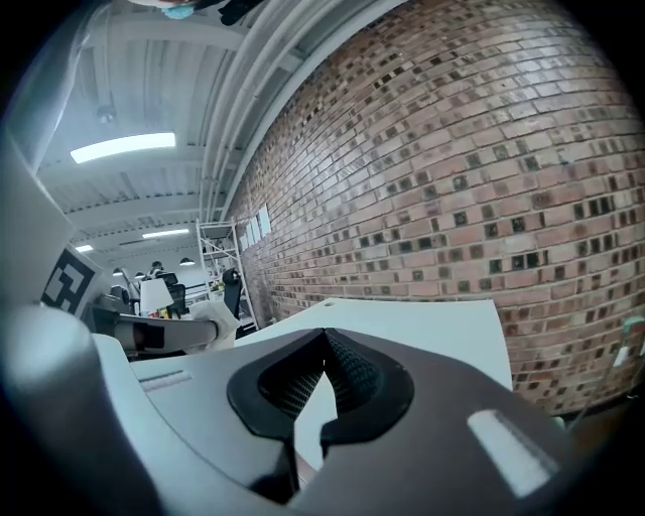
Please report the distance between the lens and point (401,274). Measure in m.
0.596 m

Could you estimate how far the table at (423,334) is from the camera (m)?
0.349 m

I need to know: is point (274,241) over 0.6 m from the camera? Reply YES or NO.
YES

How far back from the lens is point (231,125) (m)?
1.150 m

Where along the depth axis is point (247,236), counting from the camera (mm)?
1998 mm

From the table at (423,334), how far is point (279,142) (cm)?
157.6 cm

